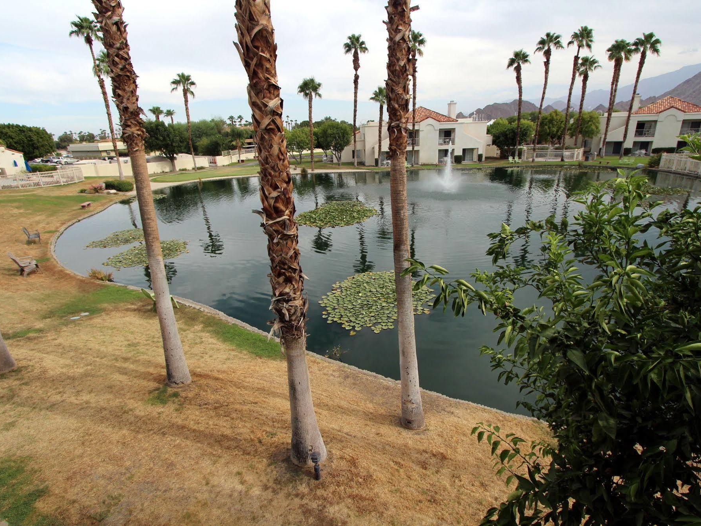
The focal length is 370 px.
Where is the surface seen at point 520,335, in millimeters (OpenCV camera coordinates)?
(1507, 639, 3229)

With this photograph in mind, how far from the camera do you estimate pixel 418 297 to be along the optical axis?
15.0 meters

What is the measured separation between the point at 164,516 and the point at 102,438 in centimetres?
247

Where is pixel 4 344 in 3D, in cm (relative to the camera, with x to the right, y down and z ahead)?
(-826, 195, 913)

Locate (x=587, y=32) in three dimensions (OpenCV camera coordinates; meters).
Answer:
(32.73, -31.87, 50.24)

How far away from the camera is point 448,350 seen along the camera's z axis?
11871mm

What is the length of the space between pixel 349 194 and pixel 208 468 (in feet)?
113

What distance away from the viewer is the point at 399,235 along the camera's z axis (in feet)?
22.1

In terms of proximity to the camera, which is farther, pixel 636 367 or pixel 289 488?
pixel 289 488

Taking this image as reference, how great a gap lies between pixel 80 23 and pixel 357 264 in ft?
136

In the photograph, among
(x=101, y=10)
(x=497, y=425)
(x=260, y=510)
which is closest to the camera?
(x=260, y=510)

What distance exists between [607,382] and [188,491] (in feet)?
20.3

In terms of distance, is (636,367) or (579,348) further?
(579,348)

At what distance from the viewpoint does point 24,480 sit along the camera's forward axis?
6.16 m

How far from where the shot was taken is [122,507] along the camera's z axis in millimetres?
5678

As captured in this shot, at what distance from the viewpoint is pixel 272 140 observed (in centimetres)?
479

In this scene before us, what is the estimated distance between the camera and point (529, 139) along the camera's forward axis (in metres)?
65.9

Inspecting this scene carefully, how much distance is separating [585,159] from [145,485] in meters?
67.9

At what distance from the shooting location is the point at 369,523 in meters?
5.45

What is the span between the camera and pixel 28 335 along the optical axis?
37.6 ft

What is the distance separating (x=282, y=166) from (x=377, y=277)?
12.3 metres

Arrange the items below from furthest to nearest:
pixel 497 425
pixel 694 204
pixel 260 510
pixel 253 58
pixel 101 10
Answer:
1. pixel 694 204
2. pixel 497 425
3. pixel 101 10
4. pixel 260 510
5. pixel 253 58
